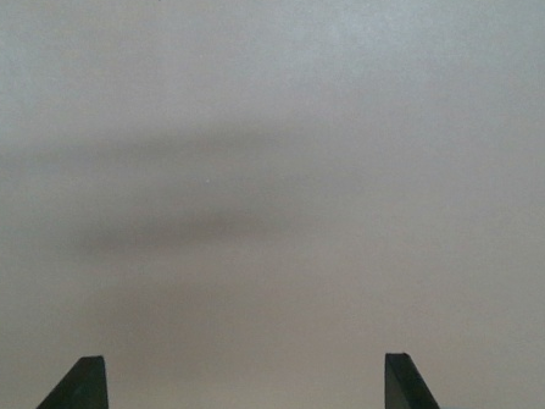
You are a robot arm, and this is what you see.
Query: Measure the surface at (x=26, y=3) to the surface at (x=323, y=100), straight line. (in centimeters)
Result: A straight line from the surface at (x=26, y=3) to the surface at (x=323, y=100) would be 36 centimeters long.
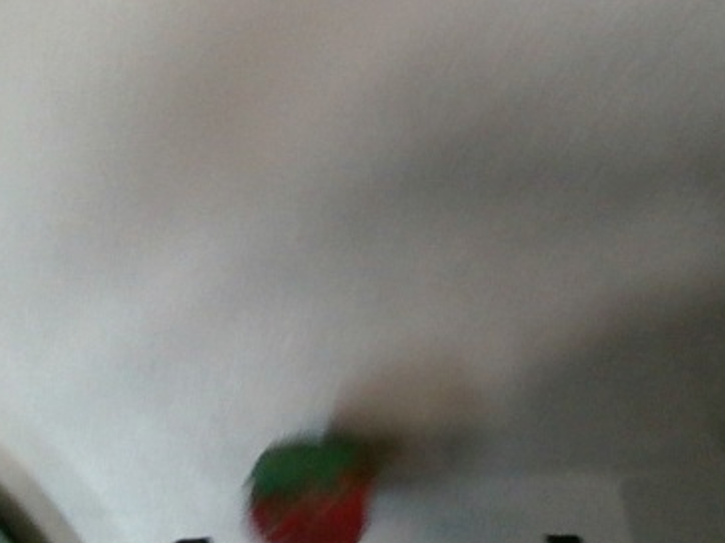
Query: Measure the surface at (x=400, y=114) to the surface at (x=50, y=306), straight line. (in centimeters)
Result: A straight line from the surface at (x=400, y=114) to the surface at (x=50, y=306) would be 17 centimeters long.
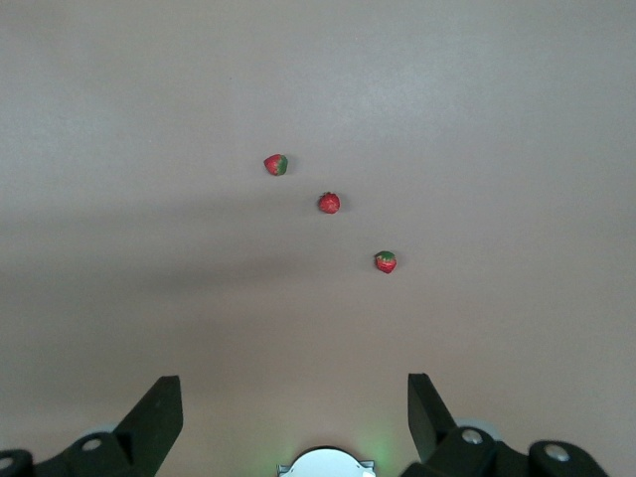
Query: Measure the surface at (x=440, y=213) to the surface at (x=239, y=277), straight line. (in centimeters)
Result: A straight line from the surface at (x=440, y=213) to the surface at (x=239, y=277) would be 35 centimeters long.
